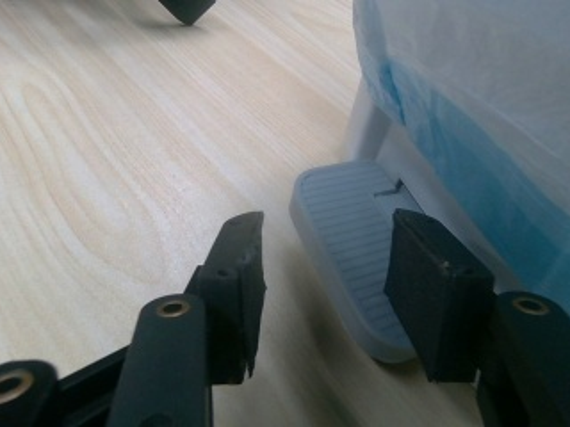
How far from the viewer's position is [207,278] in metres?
0.070

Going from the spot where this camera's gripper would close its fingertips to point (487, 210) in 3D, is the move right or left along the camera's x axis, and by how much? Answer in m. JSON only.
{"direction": "right", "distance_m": 0.035}

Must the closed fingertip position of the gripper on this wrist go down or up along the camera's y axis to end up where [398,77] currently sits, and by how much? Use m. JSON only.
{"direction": "up", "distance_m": 0.041}

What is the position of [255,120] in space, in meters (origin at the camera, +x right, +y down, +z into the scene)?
(-0.015, -0.047, 0.195)

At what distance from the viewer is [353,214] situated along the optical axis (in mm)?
116

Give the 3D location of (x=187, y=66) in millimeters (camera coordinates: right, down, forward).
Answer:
(-53, -81, 214)

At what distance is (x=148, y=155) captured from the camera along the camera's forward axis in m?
0.170

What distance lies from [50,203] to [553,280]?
0.159 meters

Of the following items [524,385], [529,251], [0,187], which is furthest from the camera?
[0,187]

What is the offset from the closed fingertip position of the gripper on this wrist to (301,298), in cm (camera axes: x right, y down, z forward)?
(-0.5, 2.4, 2.7)

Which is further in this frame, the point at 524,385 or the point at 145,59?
the point at 145,59

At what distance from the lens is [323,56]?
24.3 centimetres

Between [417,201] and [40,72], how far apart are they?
0.190 m

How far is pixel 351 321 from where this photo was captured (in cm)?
9.4

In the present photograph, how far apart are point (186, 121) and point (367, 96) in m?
0.093

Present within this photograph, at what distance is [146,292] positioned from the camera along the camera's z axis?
5.22 inches

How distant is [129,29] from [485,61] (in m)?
0.221

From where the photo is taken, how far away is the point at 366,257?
103 millimetres

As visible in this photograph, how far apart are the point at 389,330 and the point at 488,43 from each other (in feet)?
0.205

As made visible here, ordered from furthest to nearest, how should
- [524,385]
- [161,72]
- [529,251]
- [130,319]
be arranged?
[161,72] > [130,319] > [529,251] > [524,385]

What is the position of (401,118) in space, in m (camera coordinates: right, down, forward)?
(0.035, -0.028, 0.115)

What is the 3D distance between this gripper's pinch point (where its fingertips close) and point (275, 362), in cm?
4.5

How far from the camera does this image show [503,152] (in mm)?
70

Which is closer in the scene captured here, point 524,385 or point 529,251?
point 524,385

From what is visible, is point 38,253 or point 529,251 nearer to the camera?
point 529,251

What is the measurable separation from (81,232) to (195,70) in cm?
11.3

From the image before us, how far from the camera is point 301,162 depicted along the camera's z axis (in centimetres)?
18.2
